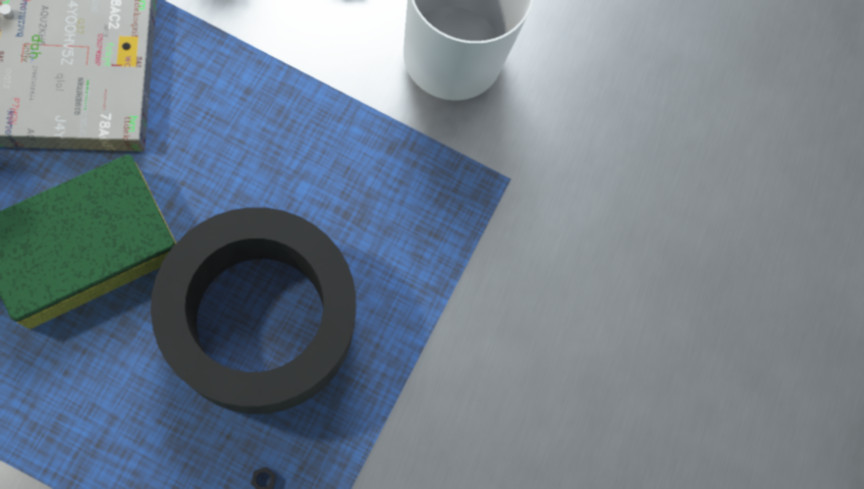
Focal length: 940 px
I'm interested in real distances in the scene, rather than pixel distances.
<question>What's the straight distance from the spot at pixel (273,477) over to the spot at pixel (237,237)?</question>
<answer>around 13.9 cm</answer>
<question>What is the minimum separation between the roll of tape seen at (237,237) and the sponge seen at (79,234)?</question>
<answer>around 0.6 cm</answer>
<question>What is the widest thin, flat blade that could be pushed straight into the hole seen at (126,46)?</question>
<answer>around 0.6 cm</answer>
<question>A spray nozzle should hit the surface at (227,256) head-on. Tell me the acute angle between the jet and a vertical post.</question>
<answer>around 90°</answer>
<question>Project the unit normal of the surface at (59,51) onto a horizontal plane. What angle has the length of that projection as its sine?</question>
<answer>around 0°</answer>
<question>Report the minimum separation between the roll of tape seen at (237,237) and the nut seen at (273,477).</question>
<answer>around 3.0 cm</answer>
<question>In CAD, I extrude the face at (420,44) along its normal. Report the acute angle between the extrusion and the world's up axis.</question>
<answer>around 88°</answer>
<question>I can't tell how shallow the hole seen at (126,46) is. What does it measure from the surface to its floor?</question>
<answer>around 0.8 cm</answer>
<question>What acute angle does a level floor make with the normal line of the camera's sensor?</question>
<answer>around 74°</answer>
